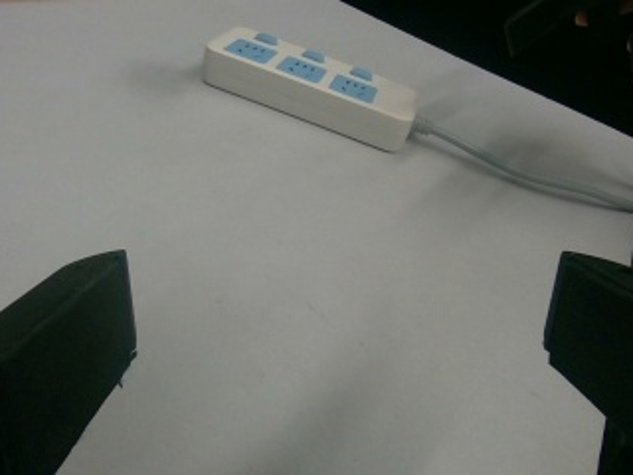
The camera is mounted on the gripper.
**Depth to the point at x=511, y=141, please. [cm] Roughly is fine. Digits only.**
40

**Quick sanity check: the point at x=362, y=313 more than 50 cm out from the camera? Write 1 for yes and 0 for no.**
0

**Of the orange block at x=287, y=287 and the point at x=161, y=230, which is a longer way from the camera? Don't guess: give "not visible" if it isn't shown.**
not visible

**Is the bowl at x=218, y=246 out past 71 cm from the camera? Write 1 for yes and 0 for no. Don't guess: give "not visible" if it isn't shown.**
not visible

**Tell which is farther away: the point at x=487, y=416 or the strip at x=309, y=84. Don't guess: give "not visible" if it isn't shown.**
strip at x=309, y=84

